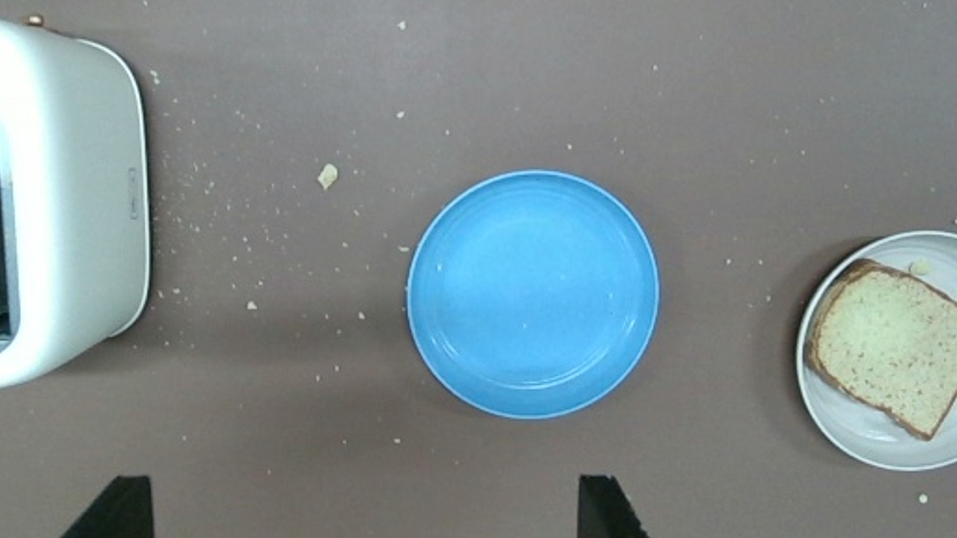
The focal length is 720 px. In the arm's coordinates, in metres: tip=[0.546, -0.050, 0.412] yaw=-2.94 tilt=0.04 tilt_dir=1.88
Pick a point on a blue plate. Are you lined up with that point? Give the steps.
Blue plate: at (533, 283)
Going straight down, the gripper lands at: (399, 231)
Gap right in the image ~ 0.107 m
Gap up in the image ~ -0.043 m
Image right, in the arm's axes = (cos(yaw), sin(yaw)) = (cos(-2.94), sin(-2.94)) = (-0.980, -0.200)
Image up, in the arm's axes = (-sin(yaw), cos(yaw)) = (0.200, -0.980)
Move = gap right * image right + gap up * image up = 0.107 * (-0.980, -0.200) + (-0.043) * (0.200, -0.980) = (-0.113, 0.021) m
Goal = tip + move = (0.546, -0.050) + (-0.113, 0.021) = (0.433, -0.029) m
Distance to move = sqrt((-0.113)**2 + 0.021**2) = 0.115 m
Lined up (within 0.02 m)? 0.115 >= 0.02, so no
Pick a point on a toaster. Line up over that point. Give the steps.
Toaster: at (21, 116)
Going straight down, the gripper lands at: (399, 231)
Gap right in the image ~ -0.212 m
Gap up in the image ~ 0.093 m
Image right, in the arm's axes = (cos(yaw), sin(yaw)) = (cos(-2.94), sin(-2.94)) = (-0.980, -0.200)
Image up, in the arm's axes = (-sin(yaw), cos(yaw)) = (0.200, -0.980)
Move = gap right * image right + gap up * image up = -0.212 * (-0.980, -0.200) + 0.093 * (0.200, -0.980) = (0.226, -0.049) m
Goal = tip + move = (0.546, -0.050) + (0.226, -0.049) = (0.772, -0.099) m
Distance to move = sqrt(0.226**2 + (-0.049)**2) = 0.231 m
Lined up before moving (within 0.02 m)? 0.231 >= 0.02, so no
